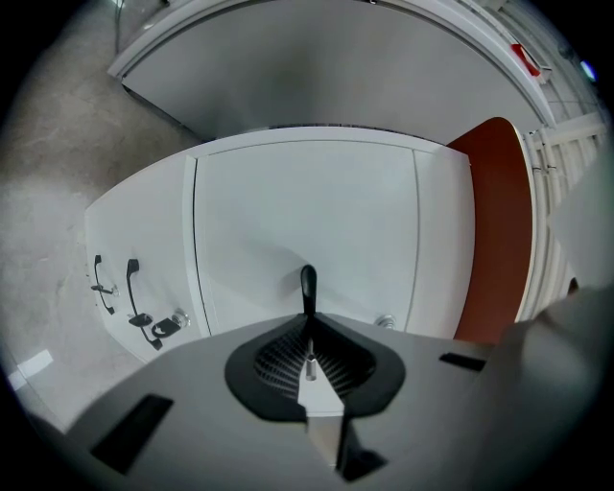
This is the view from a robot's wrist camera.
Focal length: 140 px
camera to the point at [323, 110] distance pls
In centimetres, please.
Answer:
The z-distance from the camera to the point at [323, 110] is 43.0 centimetres.
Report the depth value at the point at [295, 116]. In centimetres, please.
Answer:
The point at [295, 116] has a depth from the camera of 46.6 centimetres.
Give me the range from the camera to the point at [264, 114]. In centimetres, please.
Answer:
The point at [264, 114] appears at a camera distance of 44.2 centimetres.
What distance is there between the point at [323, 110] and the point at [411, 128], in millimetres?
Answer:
The Euclidean distance from the point at [323, 110] to the point at [411, 128] measures 393 millimetres.
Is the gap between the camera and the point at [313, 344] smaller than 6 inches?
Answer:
yep
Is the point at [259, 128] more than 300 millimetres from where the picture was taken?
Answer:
yep
